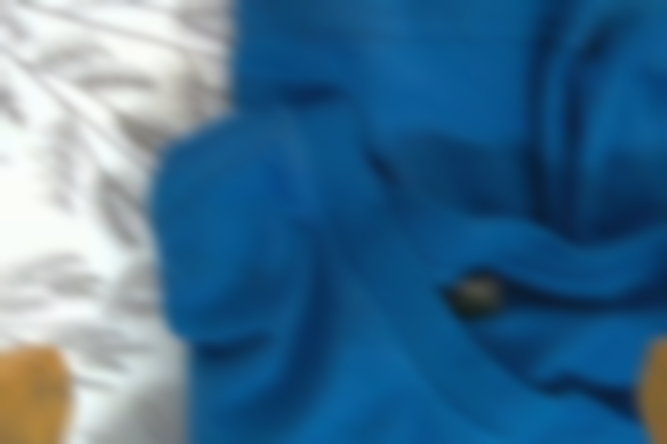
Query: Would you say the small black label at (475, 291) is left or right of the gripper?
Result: right
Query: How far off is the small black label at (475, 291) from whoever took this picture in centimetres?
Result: Approximately 16.6 cm.
